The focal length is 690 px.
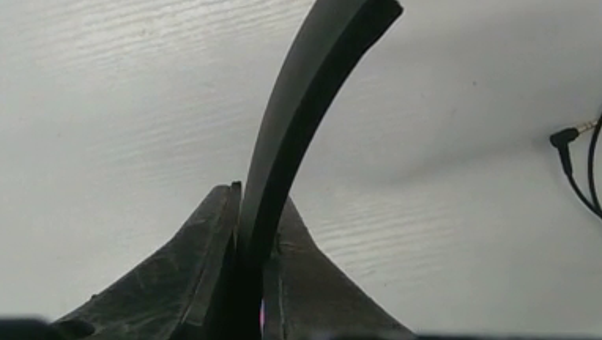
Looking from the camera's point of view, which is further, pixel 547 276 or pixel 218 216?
pixel 547 276

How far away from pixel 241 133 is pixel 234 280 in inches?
10.50

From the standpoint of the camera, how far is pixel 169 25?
360mm

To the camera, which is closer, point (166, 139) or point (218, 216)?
point (218, 216)

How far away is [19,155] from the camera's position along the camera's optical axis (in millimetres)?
374

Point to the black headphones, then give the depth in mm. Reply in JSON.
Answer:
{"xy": [342, 38], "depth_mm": 92}

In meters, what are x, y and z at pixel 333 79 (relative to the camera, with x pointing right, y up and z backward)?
(0.004, 0.013, -0.094)

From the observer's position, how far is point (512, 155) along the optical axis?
371 mm

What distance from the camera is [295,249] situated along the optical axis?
105 mm

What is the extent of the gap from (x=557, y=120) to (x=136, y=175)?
0.752ft

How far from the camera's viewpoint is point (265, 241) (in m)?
0.106

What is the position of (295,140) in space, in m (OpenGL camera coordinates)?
(-0.001, 0.004, -0.096)

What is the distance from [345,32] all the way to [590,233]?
328 mm

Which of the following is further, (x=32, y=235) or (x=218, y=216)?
(x=32, y=235)

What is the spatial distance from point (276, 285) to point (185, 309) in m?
0.014

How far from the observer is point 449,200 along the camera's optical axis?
376 mm

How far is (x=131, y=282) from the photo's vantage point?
9.3 cm

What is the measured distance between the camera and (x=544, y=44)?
360mm
